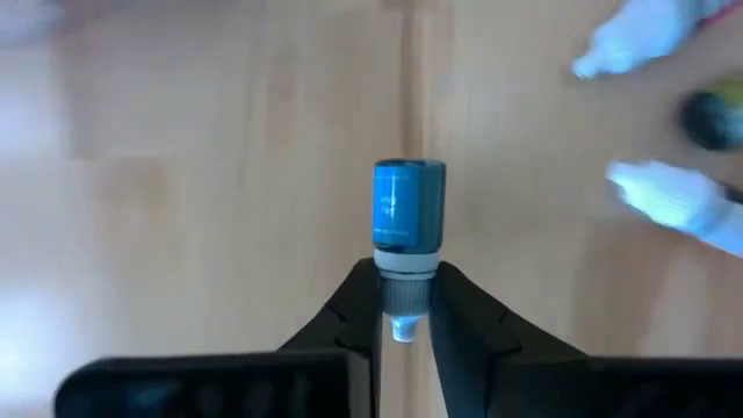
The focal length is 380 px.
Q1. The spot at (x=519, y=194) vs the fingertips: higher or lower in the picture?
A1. higher

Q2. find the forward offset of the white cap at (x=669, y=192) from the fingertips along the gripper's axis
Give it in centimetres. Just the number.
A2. 0.6

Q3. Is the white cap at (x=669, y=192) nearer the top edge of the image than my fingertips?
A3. yes

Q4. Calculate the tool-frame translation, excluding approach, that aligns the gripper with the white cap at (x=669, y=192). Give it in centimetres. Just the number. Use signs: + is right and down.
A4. (7.4, -2.5)

